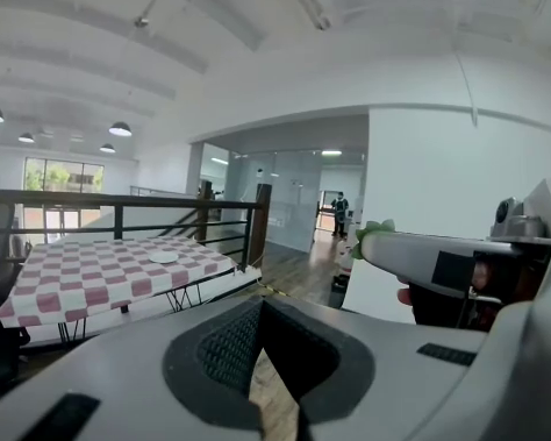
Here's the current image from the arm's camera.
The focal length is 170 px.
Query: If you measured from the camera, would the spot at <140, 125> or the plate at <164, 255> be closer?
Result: The plate at <164, 255>, by the look of it.
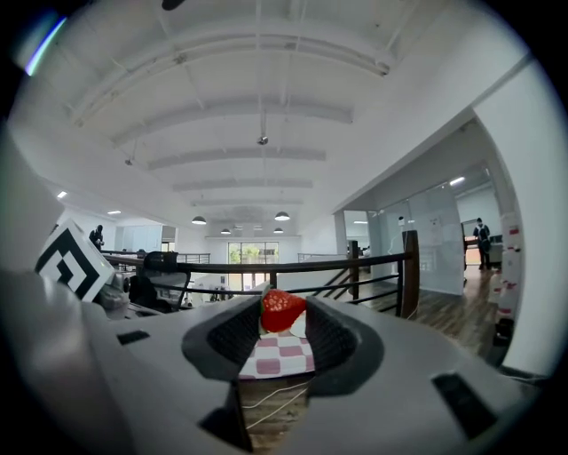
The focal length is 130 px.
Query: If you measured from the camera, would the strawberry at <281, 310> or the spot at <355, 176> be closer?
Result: The strawberry at <281, 310>, by the look of it.
